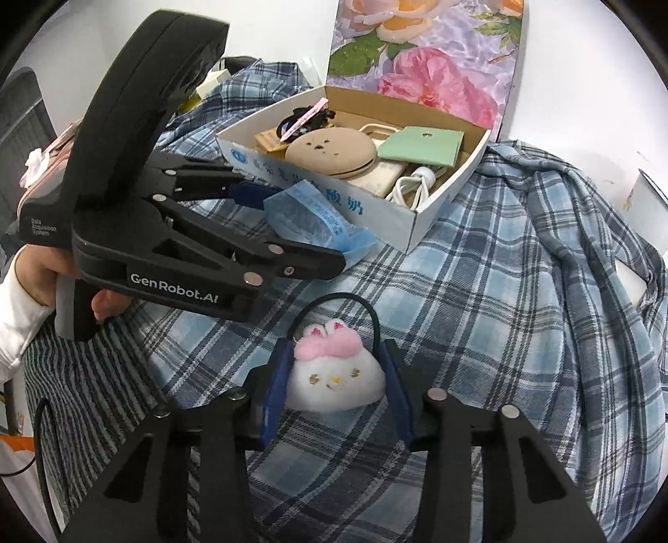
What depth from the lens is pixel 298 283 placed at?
161mm

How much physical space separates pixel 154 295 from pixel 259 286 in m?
0.04

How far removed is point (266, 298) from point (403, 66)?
0.36 meters

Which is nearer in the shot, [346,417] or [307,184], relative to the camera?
[346,417]

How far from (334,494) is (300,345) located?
7.6 centimetres

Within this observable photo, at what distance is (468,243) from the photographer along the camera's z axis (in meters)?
0.17

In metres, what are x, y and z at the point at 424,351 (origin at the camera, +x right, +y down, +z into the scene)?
(0.049, 0.039, 0.129)

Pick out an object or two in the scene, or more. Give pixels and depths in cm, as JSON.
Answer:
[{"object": "blue plaid cloth", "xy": [501, 300], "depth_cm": 14.1}, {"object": "pink bow", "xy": [330, 345], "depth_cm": 10.7}]

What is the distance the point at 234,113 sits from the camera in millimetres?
374

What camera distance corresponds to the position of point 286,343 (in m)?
0.11

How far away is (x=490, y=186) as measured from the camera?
0.686 feet

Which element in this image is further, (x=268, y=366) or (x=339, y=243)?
(x=339, y=243)

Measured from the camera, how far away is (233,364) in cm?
13.2

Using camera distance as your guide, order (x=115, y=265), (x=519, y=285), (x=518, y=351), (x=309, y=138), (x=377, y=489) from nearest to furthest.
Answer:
(x=115, y=265) → (x=377, y=489) → (x=518, y=351) → (x=519, y=285) → (x=309, y=138)

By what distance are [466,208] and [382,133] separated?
0.453 ft

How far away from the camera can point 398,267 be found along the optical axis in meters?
0.16

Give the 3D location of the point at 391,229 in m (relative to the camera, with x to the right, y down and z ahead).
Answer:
(0.037, -0.032, 0.160)

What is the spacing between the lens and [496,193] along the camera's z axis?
0.20m
